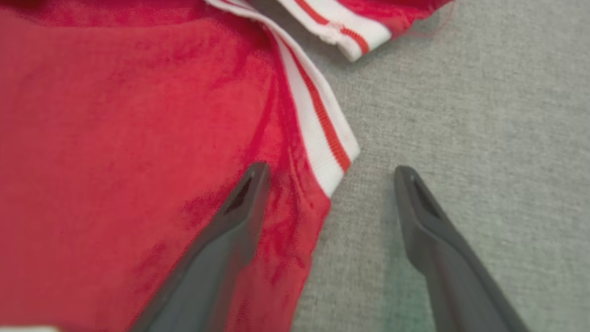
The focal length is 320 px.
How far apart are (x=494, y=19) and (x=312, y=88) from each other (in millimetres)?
100

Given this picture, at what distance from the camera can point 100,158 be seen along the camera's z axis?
0.332 ft

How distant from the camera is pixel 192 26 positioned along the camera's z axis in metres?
0.12

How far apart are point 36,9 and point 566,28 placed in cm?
22.5

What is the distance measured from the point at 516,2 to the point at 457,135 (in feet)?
0.30

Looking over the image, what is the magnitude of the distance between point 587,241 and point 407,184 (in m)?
0.07

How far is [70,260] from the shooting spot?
9.1cm

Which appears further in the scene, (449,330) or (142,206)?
(142,206)

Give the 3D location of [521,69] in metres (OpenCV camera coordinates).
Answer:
(0.097, -0.042, 0.123)

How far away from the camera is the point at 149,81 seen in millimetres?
110

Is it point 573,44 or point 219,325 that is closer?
point 219,325

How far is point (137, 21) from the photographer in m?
0.12

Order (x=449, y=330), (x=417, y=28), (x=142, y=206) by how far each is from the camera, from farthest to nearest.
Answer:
(x=417, y=28) > (x=142, y=206) > (x=449, y=330)

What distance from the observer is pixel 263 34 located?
11.7 cm

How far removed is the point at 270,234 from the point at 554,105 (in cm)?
12.5

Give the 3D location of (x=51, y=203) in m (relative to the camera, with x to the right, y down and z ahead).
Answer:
(-0.068, 0.010, 0.096)

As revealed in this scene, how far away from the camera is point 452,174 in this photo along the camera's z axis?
0.343 ft

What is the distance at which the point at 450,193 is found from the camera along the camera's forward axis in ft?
0.34

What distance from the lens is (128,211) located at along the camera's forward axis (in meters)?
0.10

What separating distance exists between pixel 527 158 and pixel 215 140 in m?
0.11

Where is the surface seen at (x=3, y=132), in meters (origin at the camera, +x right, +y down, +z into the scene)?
(-0.086, -0.010, 0.101)

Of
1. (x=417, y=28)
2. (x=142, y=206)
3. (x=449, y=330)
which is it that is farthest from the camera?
(x=417, y=28)
